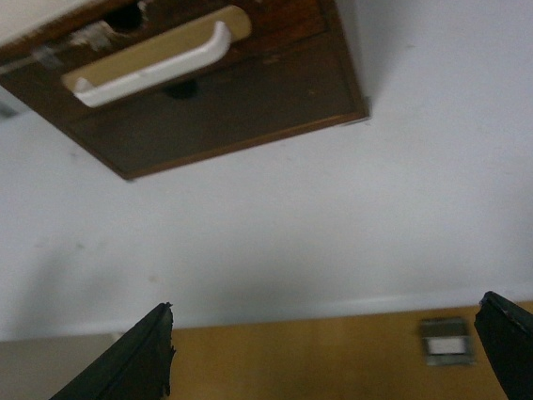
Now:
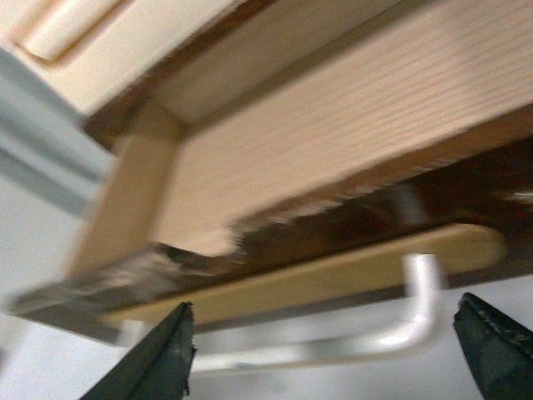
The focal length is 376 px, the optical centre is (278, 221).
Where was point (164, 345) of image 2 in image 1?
on the gripper
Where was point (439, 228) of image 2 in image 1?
moved
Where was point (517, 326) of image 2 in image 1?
on the gripper
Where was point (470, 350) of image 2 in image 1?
on the gripper
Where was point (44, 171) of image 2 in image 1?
out of view
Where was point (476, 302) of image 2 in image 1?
on the gripper
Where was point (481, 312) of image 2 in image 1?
on the gripper
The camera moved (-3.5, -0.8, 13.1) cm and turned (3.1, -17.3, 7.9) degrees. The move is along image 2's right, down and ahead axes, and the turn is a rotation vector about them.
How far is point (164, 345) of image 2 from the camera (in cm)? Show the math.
In image 1: it moves with the camera, so can't triangulate
Depth by eye ≈ 8.1 cm
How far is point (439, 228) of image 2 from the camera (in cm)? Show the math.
In image 1: it moved, so can't triangulate
Depth by eye ≈ 11.6 cm
